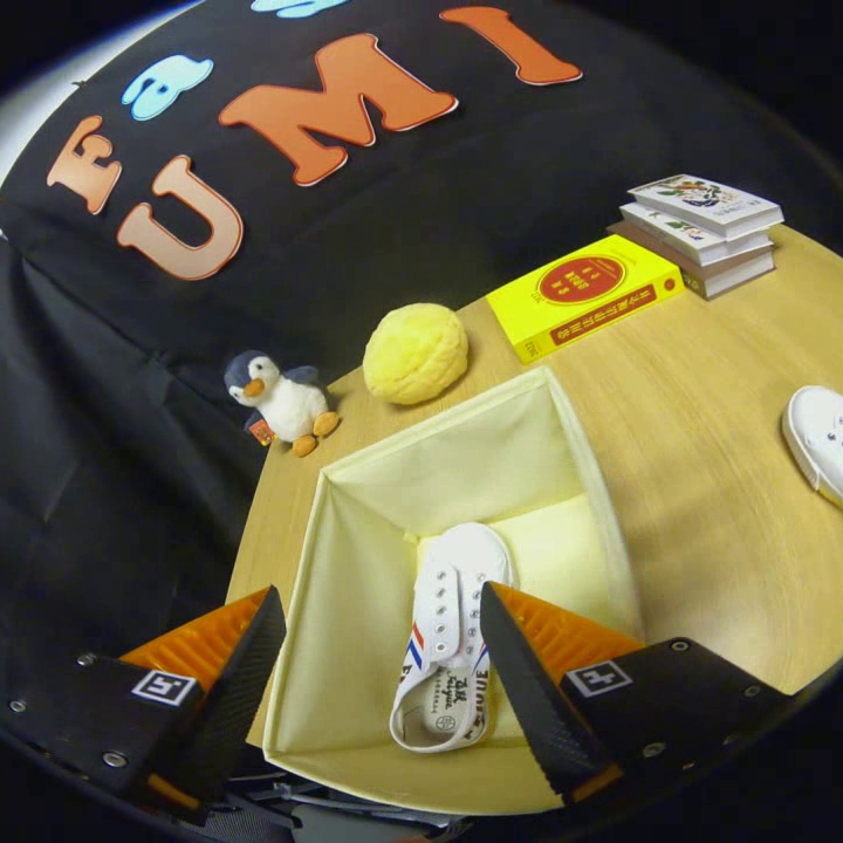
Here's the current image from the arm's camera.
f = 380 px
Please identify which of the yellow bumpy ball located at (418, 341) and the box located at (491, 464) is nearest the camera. Pretty sure it's the box.
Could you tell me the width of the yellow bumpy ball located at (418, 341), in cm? About 14.7 centimetres across.
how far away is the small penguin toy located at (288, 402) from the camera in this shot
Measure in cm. Approximately 66.1 centimetres.
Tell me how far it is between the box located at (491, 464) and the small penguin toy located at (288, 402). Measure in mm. Roughly 464 millimetres in a straight line.
